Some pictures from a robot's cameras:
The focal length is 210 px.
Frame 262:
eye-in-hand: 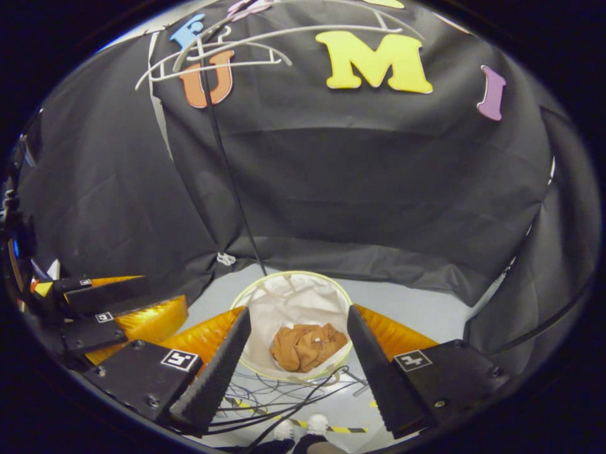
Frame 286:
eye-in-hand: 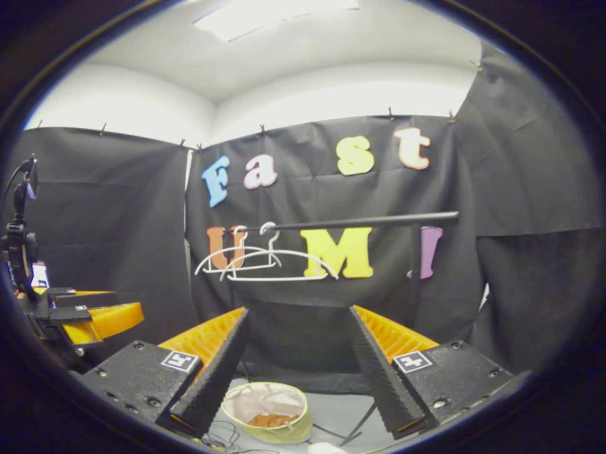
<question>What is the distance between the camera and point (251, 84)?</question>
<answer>It's roughly 172.8 centimetres from the lens.</answer>
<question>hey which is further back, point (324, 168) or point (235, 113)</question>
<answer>Point (235, 113) lies farther out.</answer>
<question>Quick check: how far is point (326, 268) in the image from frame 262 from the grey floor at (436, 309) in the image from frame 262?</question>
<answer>They're about 60.6 centimetres apart.</answer>
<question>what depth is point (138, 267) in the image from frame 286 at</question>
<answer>Its depth is about 94.4 centimetres.</answer>
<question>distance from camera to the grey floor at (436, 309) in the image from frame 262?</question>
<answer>About 69.7 centimetres.</answer>
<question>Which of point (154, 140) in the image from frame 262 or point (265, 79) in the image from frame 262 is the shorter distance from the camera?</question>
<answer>Point (265, 79) in the image from frame 262 sits closer.</answer>
